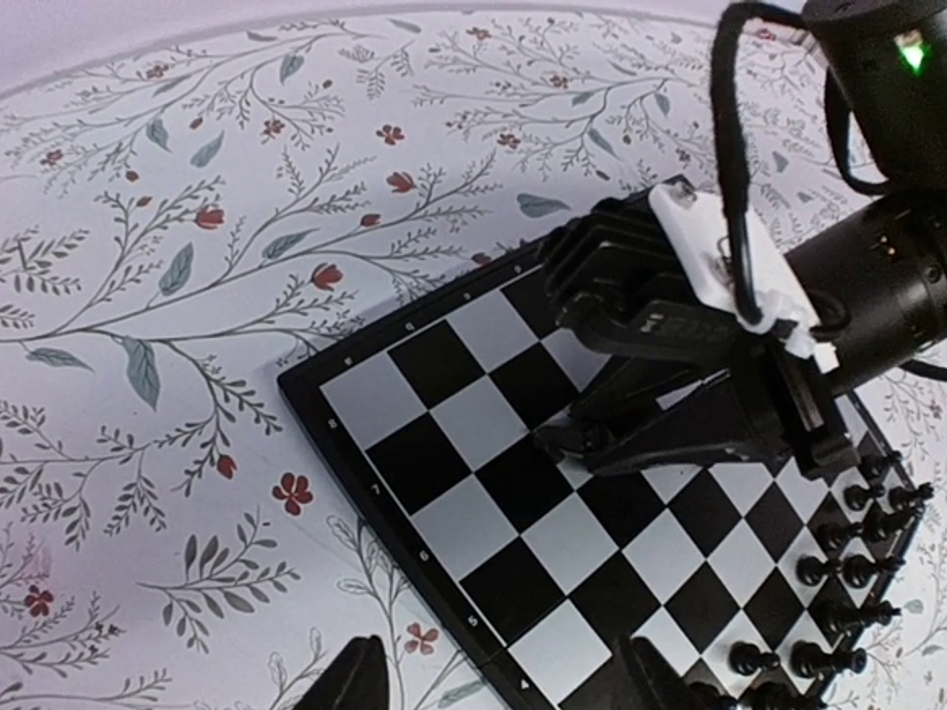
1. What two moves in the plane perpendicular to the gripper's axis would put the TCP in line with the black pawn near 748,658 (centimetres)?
Right: 11.3 centimetres, down: 11.8 centimetres
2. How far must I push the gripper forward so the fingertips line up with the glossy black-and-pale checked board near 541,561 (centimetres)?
10.2 centimetres
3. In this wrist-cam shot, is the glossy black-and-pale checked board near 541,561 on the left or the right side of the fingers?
Right
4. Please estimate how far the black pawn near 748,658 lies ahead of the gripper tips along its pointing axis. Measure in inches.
3.0 inches
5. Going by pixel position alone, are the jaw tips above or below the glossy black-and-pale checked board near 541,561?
Below
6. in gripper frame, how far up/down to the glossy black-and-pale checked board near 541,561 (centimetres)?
Down: 7.1 centimetres
